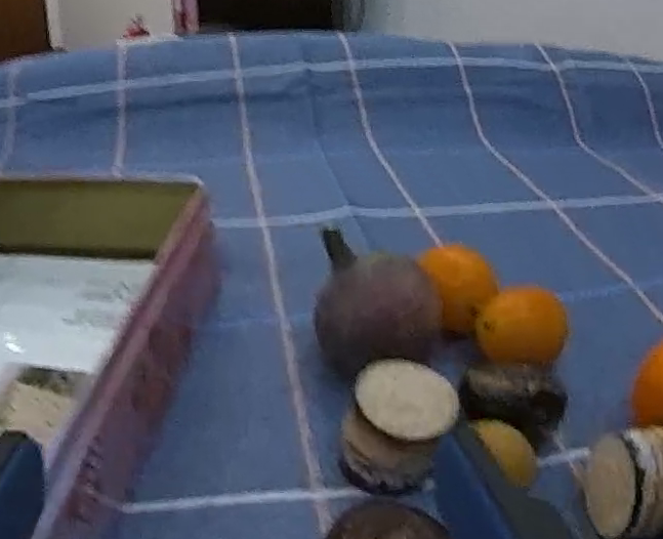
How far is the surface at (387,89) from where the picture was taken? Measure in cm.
Around 46.9 centimetres
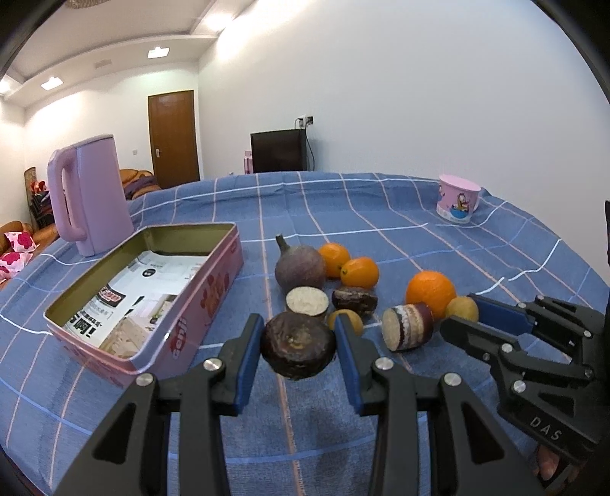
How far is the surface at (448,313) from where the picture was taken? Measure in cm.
Around 12.8 centimetres
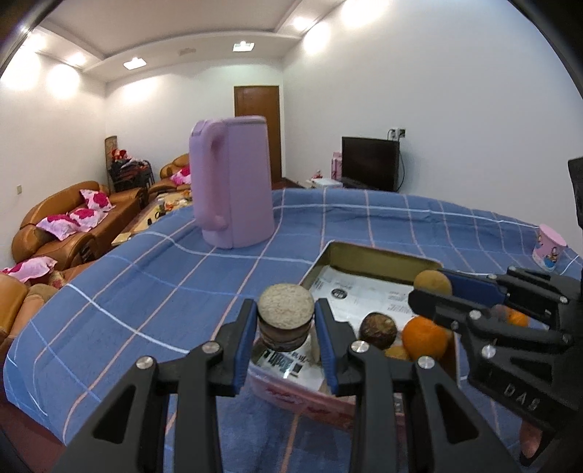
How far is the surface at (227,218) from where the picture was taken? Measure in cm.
Around 34.2 centimetres
